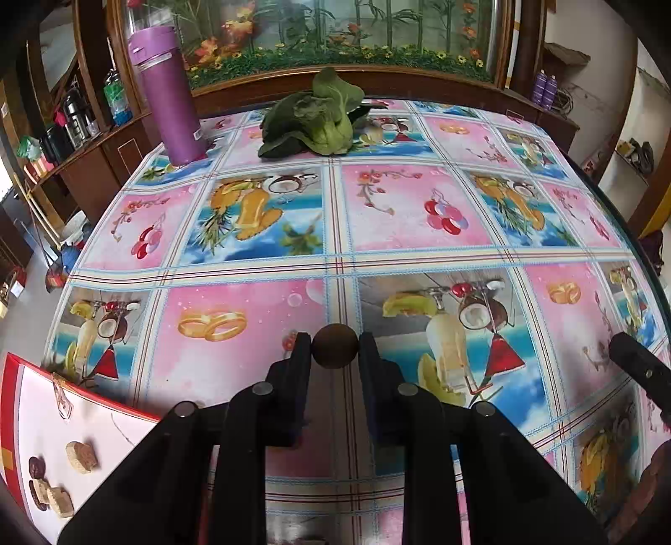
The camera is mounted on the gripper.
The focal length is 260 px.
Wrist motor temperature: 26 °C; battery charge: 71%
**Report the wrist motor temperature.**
The wrist motor temperature is 26 °C.

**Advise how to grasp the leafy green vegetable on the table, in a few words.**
Grip gently to avoid bruising leaves

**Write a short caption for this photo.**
Gripper holding a round brown object

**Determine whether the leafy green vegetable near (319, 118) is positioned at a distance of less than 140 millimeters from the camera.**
No.

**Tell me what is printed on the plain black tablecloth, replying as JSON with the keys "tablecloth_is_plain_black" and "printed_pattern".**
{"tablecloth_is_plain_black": false, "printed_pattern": "pink and blue squares with fruit, drinks, flowers and gold rings"}

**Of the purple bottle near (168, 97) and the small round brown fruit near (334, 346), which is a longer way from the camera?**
The purple bottle, by depth.

